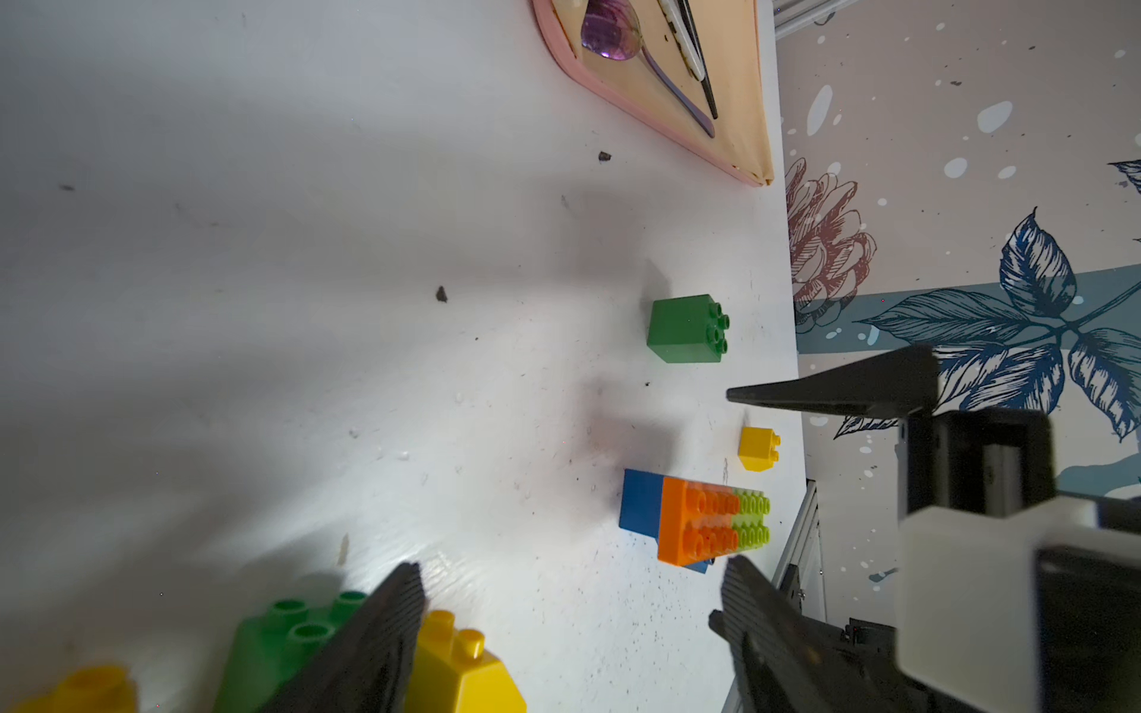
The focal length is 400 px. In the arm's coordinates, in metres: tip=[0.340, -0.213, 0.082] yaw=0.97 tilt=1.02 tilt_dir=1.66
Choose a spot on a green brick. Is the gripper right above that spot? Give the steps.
Green brick: pixel (687, 320)
Spot straight below the gripper: (415, 521)
Error right in the picture ~ 0.164 m
Error up in the picture ~ 0.083 m
Picture right, in the arm's axes = (cos(yaw), sin(yaw)) = (cos(0.97), sin(0.97)) = (0.565, 0.825)
Picture up, in the arm's axes = (-sin(yaw), cos(yaw)) = (-0.825, 0.565)
Move = error right * picture right + error up * picture up = 0.164 * (0.565, 0.825) + 0.083 * (-0.825, 0.565) = (0.024, 0.182) m
Goal = tip + move = (0.340, -0.213) + (0.024, 0.182) = (0.364, -0.031) m
Distance to move = sqrt(0.024**2 + 0.182**2) = 0.184 m
Lined up (within 0.02 m)? 0.184 >= 0.02, so no
